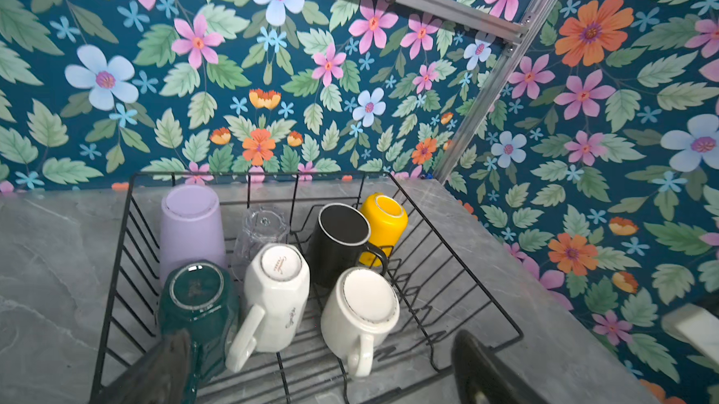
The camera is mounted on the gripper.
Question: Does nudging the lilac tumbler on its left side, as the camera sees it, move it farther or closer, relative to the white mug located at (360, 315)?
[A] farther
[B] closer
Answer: [B] closer

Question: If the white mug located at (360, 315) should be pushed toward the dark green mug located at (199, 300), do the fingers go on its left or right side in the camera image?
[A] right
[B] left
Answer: [A] right

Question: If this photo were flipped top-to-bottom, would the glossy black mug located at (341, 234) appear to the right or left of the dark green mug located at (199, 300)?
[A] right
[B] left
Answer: [A] right

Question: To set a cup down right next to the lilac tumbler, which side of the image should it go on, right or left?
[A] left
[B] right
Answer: [A] left

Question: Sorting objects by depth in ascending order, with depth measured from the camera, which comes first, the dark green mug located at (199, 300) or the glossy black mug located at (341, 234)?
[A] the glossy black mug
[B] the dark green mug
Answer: [B] the dark green mug

